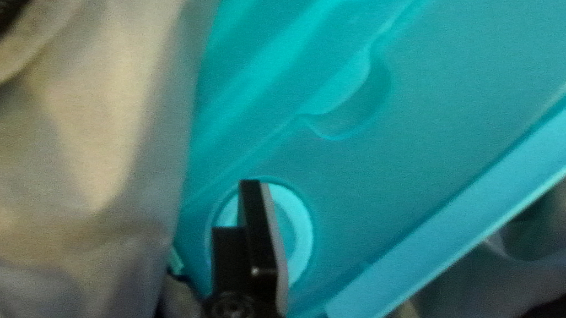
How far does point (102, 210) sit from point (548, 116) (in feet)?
0.44

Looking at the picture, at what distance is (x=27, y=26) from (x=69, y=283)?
73mm

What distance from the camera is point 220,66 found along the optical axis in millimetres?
240

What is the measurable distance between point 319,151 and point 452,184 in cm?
4.7

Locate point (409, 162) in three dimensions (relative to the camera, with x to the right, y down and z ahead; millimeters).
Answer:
(40, 1, 197)

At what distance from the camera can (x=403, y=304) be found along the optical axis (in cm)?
18.7

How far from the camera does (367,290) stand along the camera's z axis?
0.618ft

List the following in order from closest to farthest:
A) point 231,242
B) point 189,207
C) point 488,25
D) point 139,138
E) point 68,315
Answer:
point 231,242, point 68,315, point 139,138, point 488,25, point 189,207

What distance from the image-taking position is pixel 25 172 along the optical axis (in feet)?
0.50

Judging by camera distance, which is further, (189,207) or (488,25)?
(189,207)

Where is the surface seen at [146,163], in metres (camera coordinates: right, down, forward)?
(-0.043, 0.001, 0.180)

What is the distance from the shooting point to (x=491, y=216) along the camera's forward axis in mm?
179

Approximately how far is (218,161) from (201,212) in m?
0.02

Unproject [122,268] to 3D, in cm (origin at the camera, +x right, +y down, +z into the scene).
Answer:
(-4.9, 3.4, 17.1)

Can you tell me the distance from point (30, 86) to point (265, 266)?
3.56 inches

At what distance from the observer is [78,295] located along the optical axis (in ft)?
0.52

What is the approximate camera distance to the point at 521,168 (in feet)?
0.59

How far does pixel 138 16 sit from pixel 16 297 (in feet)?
0.30

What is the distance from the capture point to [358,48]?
215 millimetres

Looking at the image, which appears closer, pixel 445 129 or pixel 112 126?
pixel 112 126

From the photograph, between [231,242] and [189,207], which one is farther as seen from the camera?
[189,207]

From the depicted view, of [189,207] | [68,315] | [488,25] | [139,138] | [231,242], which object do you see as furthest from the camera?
[189,207]

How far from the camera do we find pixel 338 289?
196 millimetres
